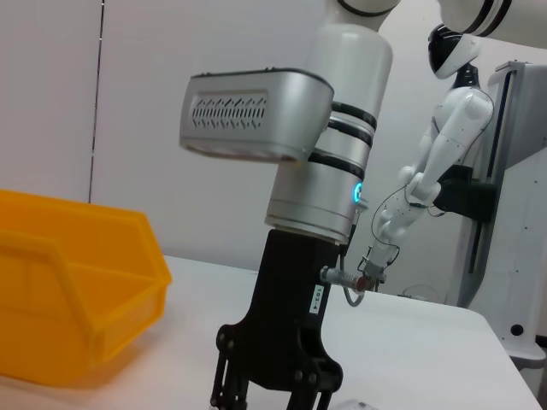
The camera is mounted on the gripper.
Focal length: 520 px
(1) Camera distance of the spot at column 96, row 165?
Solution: Looks like 82.0 cm.
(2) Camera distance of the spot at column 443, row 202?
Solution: Looks like 192.4 cm.
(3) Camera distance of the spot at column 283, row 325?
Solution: Looks like 32.4 cm.
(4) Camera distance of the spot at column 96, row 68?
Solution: Looks like 79.5 cm.
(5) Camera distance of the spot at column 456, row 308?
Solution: Looks like 72.6 cm.
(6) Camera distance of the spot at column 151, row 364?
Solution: Looks like 45.9 cm.
